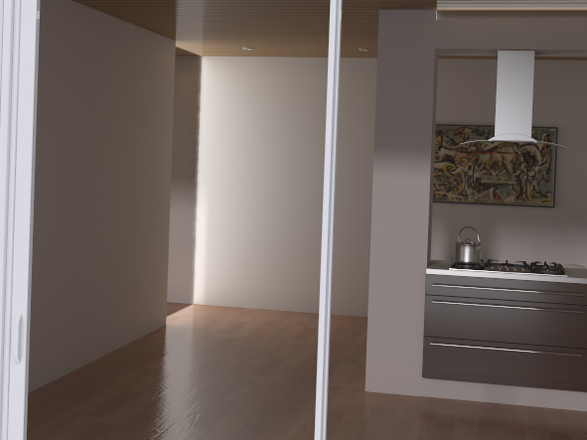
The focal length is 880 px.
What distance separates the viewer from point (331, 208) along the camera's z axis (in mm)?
2841

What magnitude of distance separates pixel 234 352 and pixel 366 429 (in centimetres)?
219

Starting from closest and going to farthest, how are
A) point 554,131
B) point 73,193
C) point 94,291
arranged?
point 73,193, point 94,291, point 554,131

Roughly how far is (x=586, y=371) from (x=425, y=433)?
4.21ft

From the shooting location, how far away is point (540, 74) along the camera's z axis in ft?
28.6

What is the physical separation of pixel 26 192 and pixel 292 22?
4180 millimetres

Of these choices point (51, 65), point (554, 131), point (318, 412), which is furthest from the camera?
point (554, 131)

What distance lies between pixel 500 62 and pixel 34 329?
366cm

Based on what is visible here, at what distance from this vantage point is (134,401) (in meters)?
5.86

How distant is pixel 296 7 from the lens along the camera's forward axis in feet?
20.2

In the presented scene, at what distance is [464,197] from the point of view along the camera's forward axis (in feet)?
29.4

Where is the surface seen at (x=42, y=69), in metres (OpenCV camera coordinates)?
(-1.68, -1.01, 5.86)

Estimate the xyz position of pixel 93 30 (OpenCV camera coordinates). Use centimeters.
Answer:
(-150, -143, 658)

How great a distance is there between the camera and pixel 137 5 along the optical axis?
632 cm

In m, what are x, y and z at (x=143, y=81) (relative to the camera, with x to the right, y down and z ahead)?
(-1.30, -1.19, 7.57)

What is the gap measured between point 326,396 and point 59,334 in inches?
153

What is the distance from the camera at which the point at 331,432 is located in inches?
211

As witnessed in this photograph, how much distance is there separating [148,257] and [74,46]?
229cm

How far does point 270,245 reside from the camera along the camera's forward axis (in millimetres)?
9446

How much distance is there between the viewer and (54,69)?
6.02 metres

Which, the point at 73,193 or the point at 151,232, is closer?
the point at 73,193

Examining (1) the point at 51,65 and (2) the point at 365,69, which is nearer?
(1) the point at 51,65
